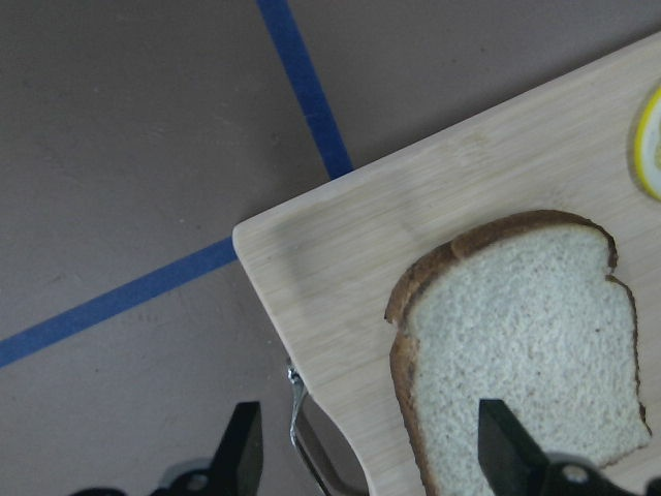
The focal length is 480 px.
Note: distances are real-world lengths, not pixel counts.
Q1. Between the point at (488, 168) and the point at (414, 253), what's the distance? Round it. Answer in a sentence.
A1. The distance from the point at (488, 168) to the point at (414, 253) is 4 centimeters.

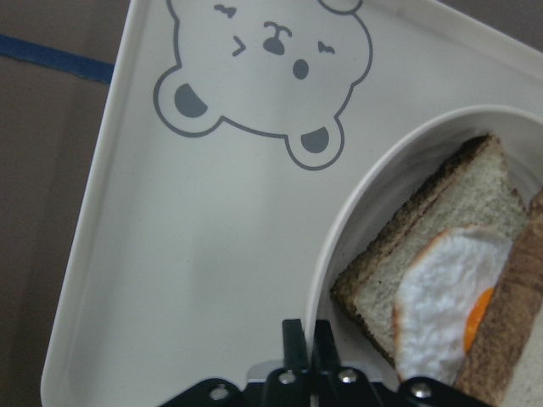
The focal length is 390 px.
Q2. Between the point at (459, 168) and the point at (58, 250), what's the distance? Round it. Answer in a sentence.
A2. The distance from the point at (459, 168) to the point at (58, 250) is 19 centimeters.

